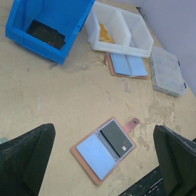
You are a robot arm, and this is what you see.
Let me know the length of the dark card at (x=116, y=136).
~8.4 centimetres.
